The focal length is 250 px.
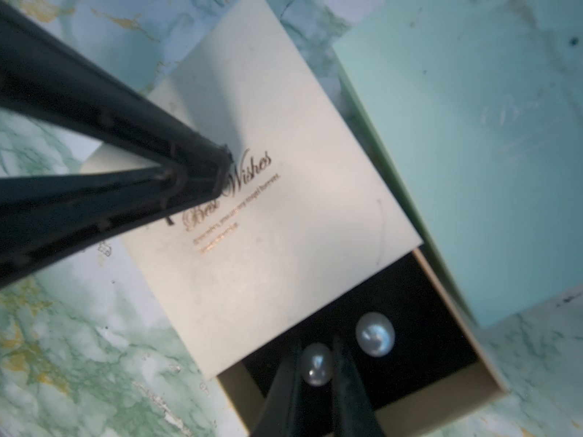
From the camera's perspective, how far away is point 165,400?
0.150 m

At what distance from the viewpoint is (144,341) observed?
149 mm

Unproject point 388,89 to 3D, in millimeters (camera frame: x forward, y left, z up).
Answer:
(70, -29, 36)

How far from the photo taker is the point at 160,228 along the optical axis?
0.313 feet

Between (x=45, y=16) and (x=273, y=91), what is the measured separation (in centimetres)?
15.7

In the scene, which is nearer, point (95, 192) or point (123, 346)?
point (95, 192)

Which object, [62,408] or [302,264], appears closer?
[302,264]

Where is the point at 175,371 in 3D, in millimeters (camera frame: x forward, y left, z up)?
(146, 65, -81)

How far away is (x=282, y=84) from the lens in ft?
0.256

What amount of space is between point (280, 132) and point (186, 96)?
37 millimetres

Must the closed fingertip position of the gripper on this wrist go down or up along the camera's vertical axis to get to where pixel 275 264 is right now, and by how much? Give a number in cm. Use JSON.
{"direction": "up", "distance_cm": 3.4}

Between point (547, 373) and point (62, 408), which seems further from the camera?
point (62, 408)

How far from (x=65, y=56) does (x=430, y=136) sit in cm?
8.7

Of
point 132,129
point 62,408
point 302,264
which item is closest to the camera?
point 132,129

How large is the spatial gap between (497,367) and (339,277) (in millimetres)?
88

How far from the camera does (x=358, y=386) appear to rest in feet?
0.225

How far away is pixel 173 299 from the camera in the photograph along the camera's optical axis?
0.317 feet

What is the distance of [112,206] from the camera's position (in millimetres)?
66

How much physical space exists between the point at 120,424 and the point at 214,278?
143 mm

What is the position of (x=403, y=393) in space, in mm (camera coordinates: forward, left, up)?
(91, -42, -62)

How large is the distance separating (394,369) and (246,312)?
0.058 meters

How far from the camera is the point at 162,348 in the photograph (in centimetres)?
14.6

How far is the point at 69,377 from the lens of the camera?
0.167 m

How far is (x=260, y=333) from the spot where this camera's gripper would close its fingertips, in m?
0.022

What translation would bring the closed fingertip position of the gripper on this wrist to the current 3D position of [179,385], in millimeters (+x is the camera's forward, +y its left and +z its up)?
(50, 71, -40)

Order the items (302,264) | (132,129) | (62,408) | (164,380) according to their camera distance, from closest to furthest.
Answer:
(132,129) < (302,264) < (164,380) < (62,408)

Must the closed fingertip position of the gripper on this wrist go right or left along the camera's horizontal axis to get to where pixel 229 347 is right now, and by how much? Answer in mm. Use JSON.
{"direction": "left", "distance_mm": 29}
